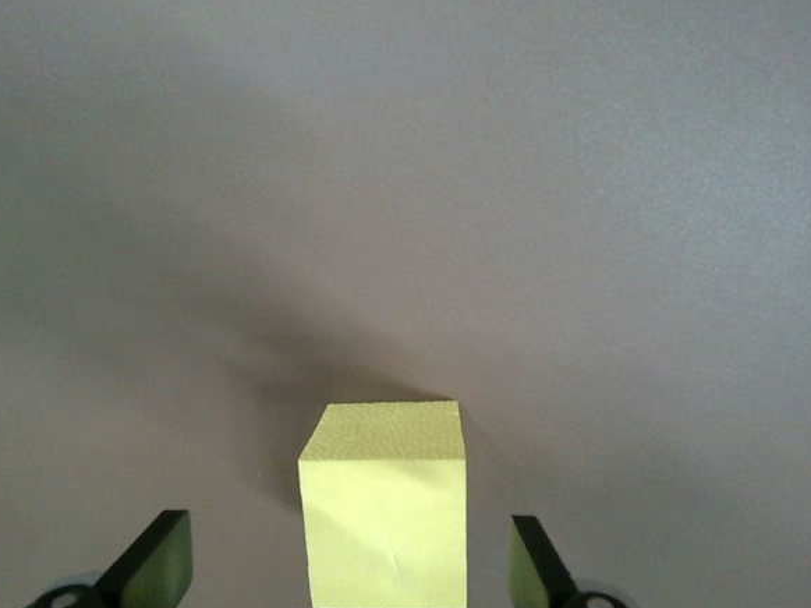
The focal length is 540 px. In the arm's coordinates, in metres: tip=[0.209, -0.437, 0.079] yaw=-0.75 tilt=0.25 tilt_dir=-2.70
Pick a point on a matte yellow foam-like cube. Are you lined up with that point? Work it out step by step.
Matte yellow foam-like cube: pixel (382, 465)
Going straight down, the gripper lands at: (363, 486)
Error right in the picture ~ 0.007 m
Error up in the picture ~ 0.008 m
Picture right, in the arm's axes = (cos(yaw), sin(yaw)) = (cos(-0.75), sin(-0.75)) = (0.732, -0.682)
Picture up, in the arm's axes = (-sin(yaw), cos(yaw)) = (0.682, 0.732)
Move = error right * picture right + error up * picture up = 0.007 * (0.732, -0.682) + 0.008 * (0.682, 0.732) = (0.011, 0.001) m
Goal = tip + move = (0.209, -0.437) + (0.011, 0.001) = (0.220, -0.436) m
Length of the move = sqrt(0.011**2 + 0.001**2) = 0.011 m
Lined up (within 0.02 m)? 0.011 < 0.02, so yes
